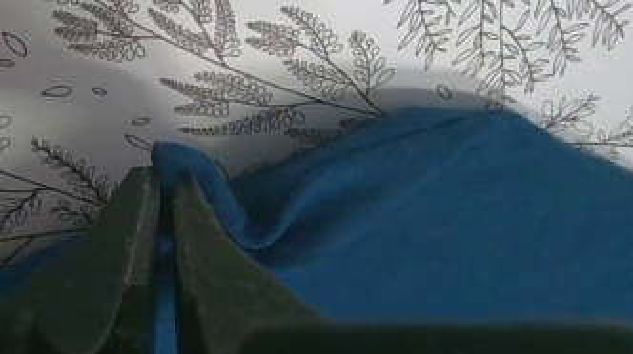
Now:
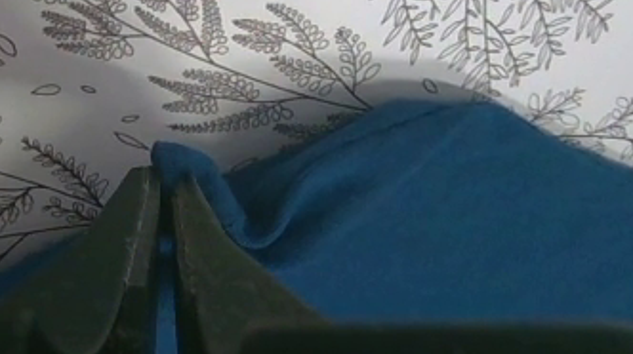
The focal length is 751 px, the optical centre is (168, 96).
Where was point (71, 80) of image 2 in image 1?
[82, 82]
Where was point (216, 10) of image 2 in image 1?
[230, 12]
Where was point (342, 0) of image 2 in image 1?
[357, 4]
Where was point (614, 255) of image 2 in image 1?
[625, 265]
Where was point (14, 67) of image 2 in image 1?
[24, 68]
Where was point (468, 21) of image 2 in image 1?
[483, 27]
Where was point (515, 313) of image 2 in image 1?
[524, 321]
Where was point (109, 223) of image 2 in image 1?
on the gripper
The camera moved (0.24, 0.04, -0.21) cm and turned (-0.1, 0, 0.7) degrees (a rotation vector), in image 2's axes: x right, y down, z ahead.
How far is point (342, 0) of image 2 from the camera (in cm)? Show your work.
Same point in image 1: (357, 4)
Lens distortion: small
Without the rotation = (357, 4) rotated by (0.1, 0, -0.7) degrees = (356, 0)
Shift in x = 356 - 342 = 14 px
Pixels from centre = 356 - 168 = 188 px
Depth = (focal length * move right - pixels from centre * move ahead) / shift = (751 * 0.24 - 188 * (-0.21)) / 14 = (180.24 - (-39.48)) / 14 = 219.72 / 14 = 15.7 cm
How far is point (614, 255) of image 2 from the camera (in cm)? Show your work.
Same point in image 1: (625, 265)
Lens distortion: too large to triangulate
Estimated depth: about 22.5 cm
